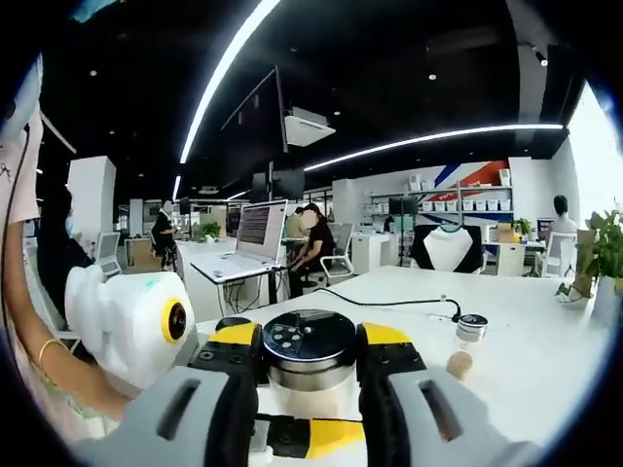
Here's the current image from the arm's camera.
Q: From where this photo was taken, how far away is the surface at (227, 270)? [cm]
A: 66.1 centimetres.
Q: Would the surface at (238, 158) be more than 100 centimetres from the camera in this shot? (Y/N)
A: N.
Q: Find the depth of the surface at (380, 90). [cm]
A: 228.6 centimetres.
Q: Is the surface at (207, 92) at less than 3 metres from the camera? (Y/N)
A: Y.
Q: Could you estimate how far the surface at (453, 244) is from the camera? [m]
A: 0.986 metres.
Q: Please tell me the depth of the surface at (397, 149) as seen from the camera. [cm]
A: 450.2 centimetres.
